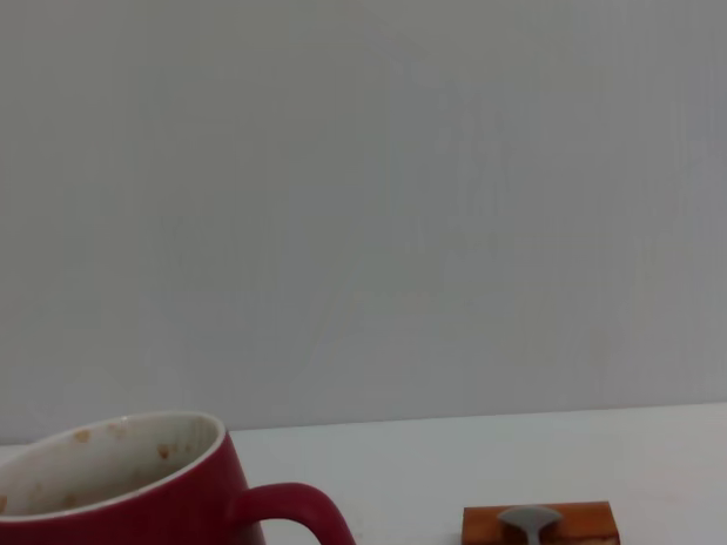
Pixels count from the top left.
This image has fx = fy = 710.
- depth at the spoon bowl at 530,516: 28.6 centimetres
- measured distance the point at 350,492 to the spoon bowl at 530,516: 11.2 centimetres
- the point at 87,415 distance to camera: 49.9 centimetres
- range to the point at 254,478: 40.3 centimetres
- the point at 4,92 range from camera: 45.1 centimetres
- camera depth of the point at 8,488: 22.7 centimetres
